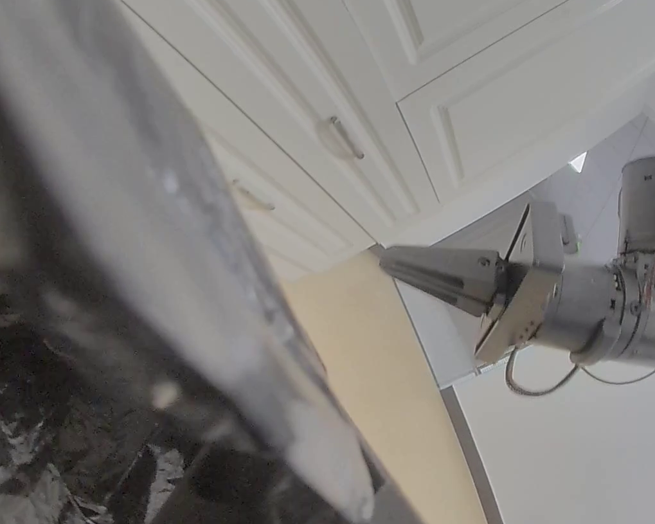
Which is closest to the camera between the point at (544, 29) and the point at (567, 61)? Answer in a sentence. The point at (544, 29) is closer to the camera.
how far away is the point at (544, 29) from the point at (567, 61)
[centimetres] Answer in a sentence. It comes to 13.0cm.
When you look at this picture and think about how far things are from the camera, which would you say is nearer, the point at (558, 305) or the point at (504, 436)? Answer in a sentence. It looks like the point at (558, 305) is nearer.
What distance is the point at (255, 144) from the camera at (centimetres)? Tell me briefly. 45.6cm.
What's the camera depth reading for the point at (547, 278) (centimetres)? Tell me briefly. Around 14.8cm.
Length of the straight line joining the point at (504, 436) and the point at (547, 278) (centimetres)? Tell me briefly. Around 225.1cm.
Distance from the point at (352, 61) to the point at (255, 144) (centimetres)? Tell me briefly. Somewhere around 18.2cm.
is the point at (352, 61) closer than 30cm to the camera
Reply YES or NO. NO
